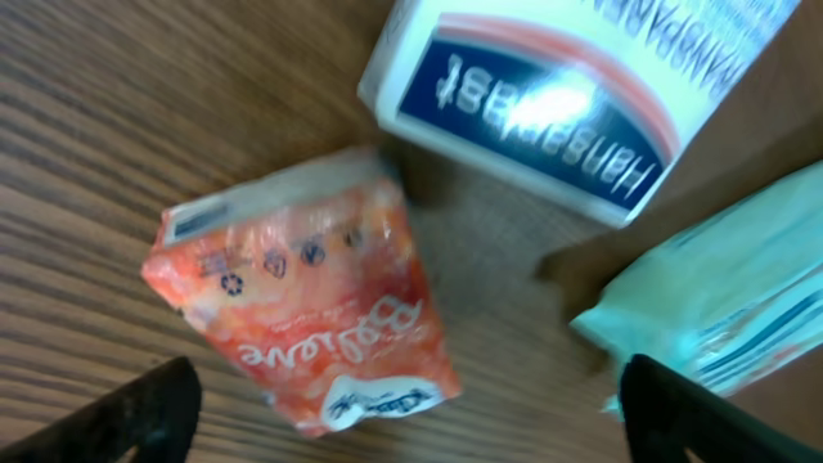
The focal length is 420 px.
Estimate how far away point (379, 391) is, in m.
0.107
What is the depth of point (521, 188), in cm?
12.9
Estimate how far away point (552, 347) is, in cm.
17.2
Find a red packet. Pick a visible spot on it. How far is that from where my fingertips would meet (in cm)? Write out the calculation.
Where the fingertips would meet: pixel (409, 379), depth: about 9.5 cm
Red packet: pixel (284, 265), depth: about 8.3 cm
Ahead = object depth - fingertip depth = 8.3 - 9.5 = -1.2 cm
Right of the fingertips: about -2.5 cm
Down from the fingertips: about -2.7 cm
Total distance = sqrt(ahead^2 + right^2 + down^2) = sqrt((-1.2)^2 + (-2.5)^2 + (-2.7)^2) = 3.9 cm
